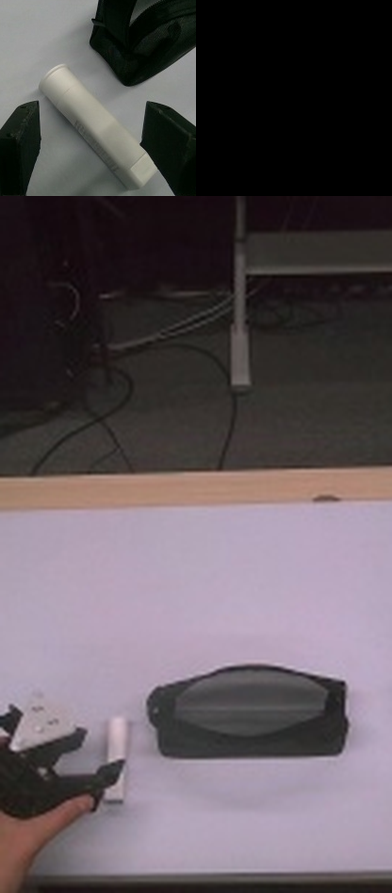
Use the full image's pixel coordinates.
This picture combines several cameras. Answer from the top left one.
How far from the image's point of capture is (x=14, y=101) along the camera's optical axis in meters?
0.145

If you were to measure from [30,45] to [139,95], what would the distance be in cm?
10.0

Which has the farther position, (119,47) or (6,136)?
(119,47)

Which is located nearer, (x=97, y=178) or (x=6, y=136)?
(x=6, y=136)

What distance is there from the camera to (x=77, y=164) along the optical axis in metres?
0.132

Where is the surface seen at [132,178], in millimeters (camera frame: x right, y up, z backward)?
(19, -46, -119)

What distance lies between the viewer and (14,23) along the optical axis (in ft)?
0.596

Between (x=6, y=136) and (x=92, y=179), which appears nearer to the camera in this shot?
(x=6, y=136)

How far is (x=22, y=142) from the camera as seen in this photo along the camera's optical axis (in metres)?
0.068

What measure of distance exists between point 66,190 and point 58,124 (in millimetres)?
44

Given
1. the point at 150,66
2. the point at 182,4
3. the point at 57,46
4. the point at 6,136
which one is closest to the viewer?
the point at 6,136

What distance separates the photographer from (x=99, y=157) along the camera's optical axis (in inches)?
5.37

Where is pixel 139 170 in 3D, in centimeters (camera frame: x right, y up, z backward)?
(2.3, -4.2, -12.0)

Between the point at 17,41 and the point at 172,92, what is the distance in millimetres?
137

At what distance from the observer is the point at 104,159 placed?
0.427 ft

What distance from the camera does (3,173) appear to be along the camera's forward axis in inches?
2.63

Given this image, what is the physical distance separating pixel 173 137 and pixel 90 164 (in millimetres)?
70

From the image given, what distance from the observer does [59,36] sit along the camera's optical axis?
0.183 metres

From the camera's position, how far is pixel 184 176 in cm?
7.5

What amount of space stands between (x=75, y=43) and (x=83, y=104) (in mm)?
73

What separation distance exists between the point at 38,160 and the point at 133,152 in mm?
60

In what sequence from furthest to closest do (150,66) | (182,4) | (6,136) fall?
(150,66), (182,4), (6,136)

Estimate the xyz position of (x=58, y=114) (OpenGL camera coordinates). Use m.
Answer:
(-0.028, -0.012, -0.146)
